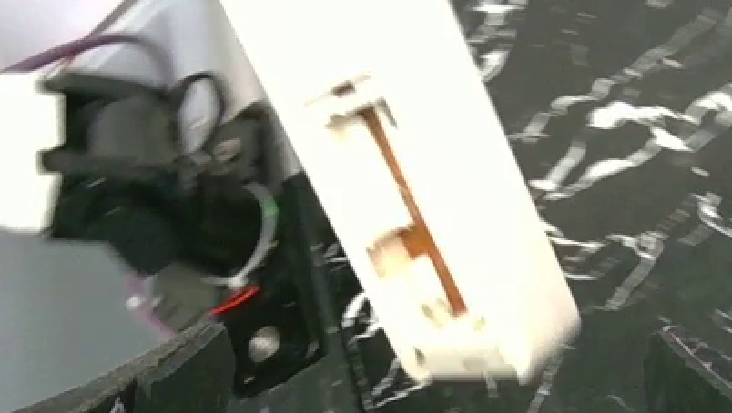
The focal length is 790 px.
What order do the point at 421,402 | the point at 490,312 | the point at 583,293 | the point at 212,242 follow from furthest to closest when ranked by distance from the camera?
1. the point at 212,242
2. the point at 421,402
3. the point at 583,293
4. the point at 490,312

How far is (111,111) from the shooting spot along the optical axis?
16.68 inches

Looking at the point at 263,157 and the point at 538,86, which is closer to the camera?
the point at 538,86

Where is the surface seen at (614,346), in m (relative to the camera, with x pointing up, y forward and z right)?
(-0.063, 0.344, 0.113)

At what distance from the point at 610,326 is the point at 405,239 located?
0.231m

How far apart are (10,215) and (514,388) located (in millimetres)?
254

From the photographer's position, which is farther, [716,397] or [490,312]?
[490,312]

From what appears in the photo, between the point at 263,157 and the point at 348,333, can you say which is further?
the point at 263,157

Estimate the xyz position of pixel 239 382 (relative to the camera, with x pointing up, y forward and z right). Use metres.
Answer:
(-0.107, 0.486, -0.075)

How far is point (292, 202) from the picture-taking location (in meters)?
0.512

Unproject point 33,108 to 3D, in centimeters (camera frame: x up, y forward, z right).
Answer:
(4.6, 40.5, -15.7)

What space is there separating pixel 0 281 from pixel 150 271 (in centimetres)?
32.7

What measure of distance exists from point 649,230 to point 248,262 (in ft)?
0.809

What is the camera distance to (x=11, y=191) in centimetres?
39.4

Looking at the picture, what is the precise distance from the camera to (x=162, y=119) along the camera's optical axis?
0.437 meters

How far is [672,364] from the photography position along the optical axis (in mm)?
122

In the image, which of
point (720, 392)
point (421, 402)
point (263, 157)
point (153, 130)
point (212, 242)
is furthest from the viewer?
point (263, 157)

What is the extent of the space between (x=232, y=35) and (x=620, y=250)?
0.372 metres

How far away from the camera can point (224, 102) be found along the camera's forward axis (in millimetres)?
597

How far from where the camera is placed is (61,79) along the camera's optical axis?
42.0 centimetres

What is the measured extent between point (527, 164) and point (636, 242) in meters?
0.078

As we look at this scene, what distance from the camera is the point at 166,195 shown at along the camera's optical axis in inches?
16.60

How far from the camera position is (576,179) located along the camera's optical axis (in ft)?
1.265
